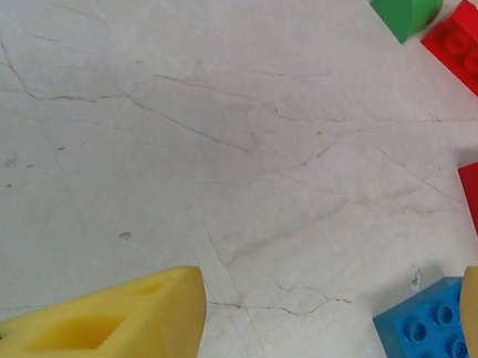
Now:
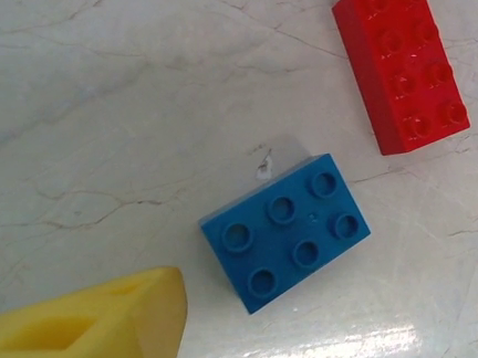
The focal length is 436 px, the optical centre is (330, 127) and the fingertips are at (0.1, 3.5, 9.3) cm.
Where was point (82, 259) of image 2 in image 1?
[301, 338]
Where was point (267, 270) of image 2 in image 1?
out of view
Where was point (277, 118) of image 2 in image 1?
[423, 246]
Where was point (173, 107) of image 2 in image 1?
[360, 231]
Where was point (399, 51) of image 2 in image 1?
out of view
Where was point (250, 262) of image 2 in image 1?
[424, 352]
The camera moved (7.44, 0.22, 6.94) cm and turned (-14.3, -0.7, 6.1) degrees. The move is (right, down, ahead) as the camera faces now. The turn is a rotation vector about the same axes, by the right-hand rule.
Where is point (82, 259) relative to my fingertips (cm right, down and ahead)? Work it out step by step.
Same point in image 1: (301, 338)
Lens distortion: small
With the camera's turn undone = (301, 338) rotated by (14.3, 0.7, -6.1) degrees = (324, 217)
Shift in x = 324 − 82 = 242 px
Pixels from centre = 324 − 330 = -6 px
Depth = (focal length × move right − pixels from centre × move ahead) ÷ shift = (436 × 7.44 − (-6) × 6.94) ÷ 242 = (3243.84 − (-41.64)) ÷ 242 = 3285.48 ÷ 242 = 13.6 cm
Right of the camera = (x − centre x) × depth ÷ focal length = (82 − 330) × 13.6 ÷ 436 = -7.7 cm
Down from the camera = (y − centre y) × depth ÷ focal length = (259 − 127) × 13.6 ÷ 436 = 4.1 cm
From the fingertips = (right, down, depth) − fingertips = (-7.7, 4.1, 13.6) − (0.1, 3.5, 9.3) = (-7.8, 0.6, 4.3) cm
Is that point where the fingertips would close? no
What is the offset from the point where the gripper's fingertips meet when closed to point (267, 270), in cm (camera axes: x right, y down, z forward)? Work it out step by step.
Same point in image 1: out of view, so can't triangulate
Depth by eye ≈ 13.3 cm
Right of the camera = (x − centre x) × depth ÷ focal length = (267 − 330) × 13.3 ÷ 436 = -1.9 cm
Down from the camera = (y − centre y) × depth ÷ focal length = (270 − 127) × 13.3 ÷ 436 = 4.4 cm
From the fingertips = (right, down, depth) − fingertips = (-1.9, 4.4, 13.3) − (0.1, 3.5, 9.3) = (-2.0, 0.9, 4.0) cm
Is that point where the fingertips would close? no
